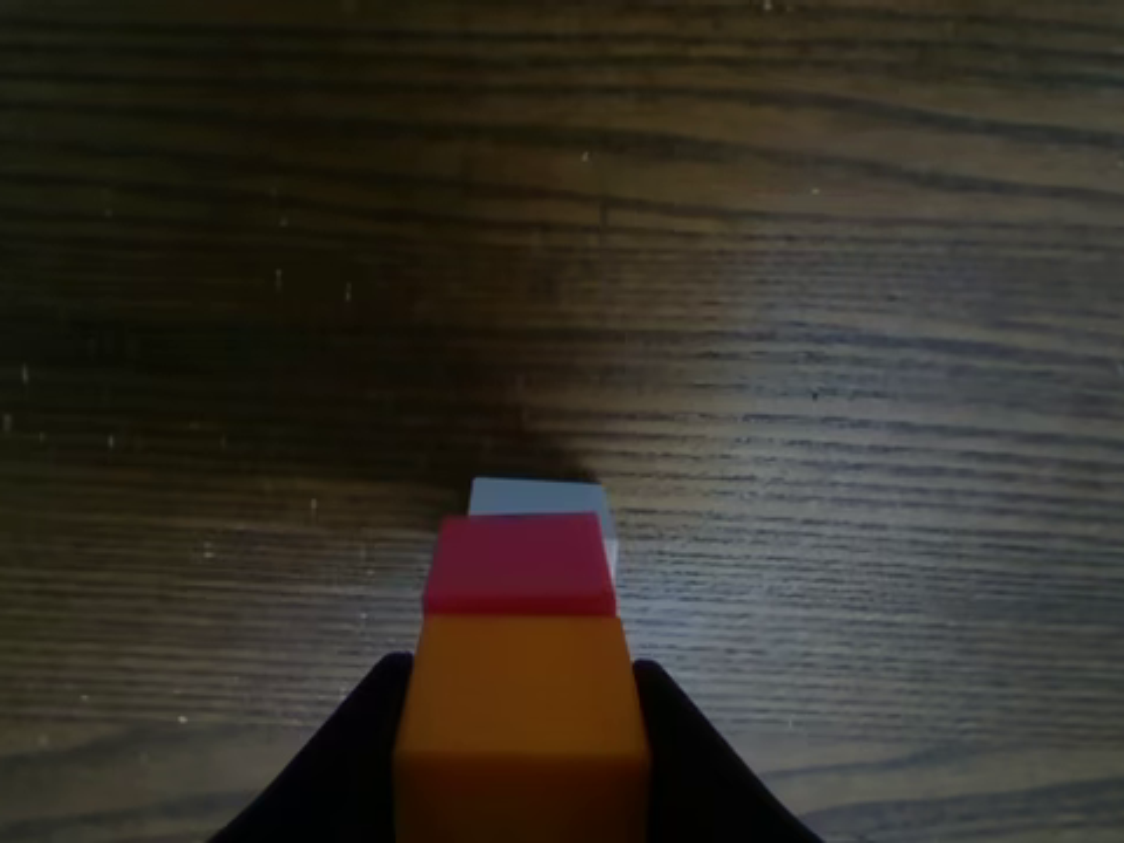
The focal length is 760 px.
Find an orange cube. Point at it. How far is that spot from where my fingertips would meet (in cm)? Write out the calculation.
Where the fingertips would meet: at (514, 703), depth ~ 9.7 cm
Orange cube: at (518, 757), depth ~ 7.3 cm
Forward = object depth - fingertip depth = 7.3 - 9.7 = -2.4 cm
Right of the fingertips ~ 0.0 cm
Down from the fingertips ~ -0.4 cm
Total distance = sqrt(forward**2 + right**2 + down**2) = sqrt((-2.4)**2 + 0.0**2 + (-0.4)**2) = 2.4 cm
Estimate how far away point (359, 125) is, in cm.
13.3
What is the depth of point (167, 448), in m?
0.149
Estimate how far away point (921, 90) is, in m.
0.131
